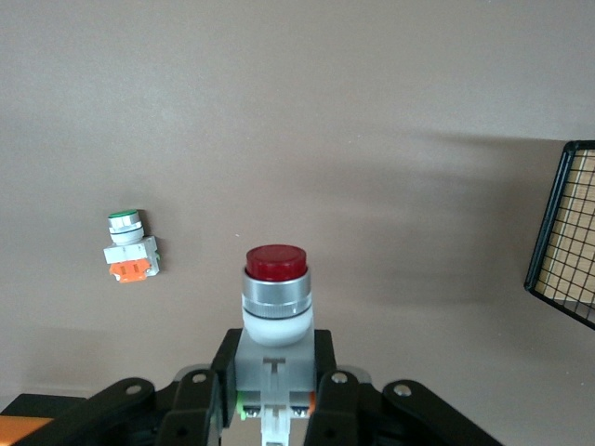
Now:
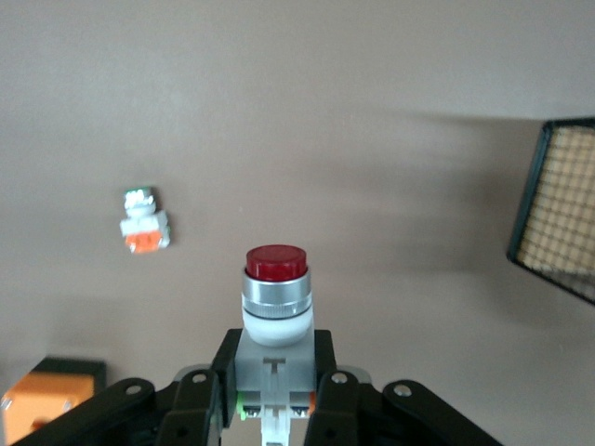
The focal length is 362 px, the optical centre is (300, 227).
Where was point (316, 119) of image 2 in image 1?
[320, 138]
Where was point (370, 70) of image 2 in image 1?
[379, 86]
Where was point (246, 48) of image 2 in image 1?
[245, 62]
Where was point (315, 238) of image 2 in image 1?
[318, 266]
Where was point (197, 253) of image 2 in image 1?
[189, 281]
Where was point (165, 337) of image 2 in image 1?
[153, 372]
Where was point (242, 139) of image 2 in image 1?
[239, 160]
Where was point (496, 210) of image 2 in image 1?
[513, 237]
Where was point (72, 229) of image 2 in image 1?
[53, 254]
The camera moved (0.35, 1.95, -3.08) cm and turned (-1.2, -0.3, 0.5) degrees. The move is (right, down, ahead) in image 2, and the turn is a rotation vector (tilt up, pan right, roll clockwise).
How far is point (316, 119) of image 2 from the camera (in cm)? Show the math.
Match in image 1: (320, 138)
Lens distortion: small
Corrected for the turn = (320, 138) rotated by (1.2, 0.3, -0.5) degrees = (321, 130)
Disparity in y = 130 - 119 = 11 px
Pixels from centre = 130 - 227 = -97 px
Depth = (focal length * move down - pixels from centre * move ahead) / disparity = (362 * 1.95 - (-97) * (-3.08)) / 11 = (705.9 - 298.76) / 11 = 407.14 / 11 = 37.0 cm
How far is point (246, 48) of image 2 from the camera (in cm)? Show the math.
Match in image 1: (245, 62)
Lens distortion: small
Corrected for the turn = (245, 62) rotated by (1.2, 0.3, -0.5) degrees = (245, 53)
Disparity in y = 53 - 48 = 5 px, too small to triangulate
Estimated depth ≈ 34.4 cm
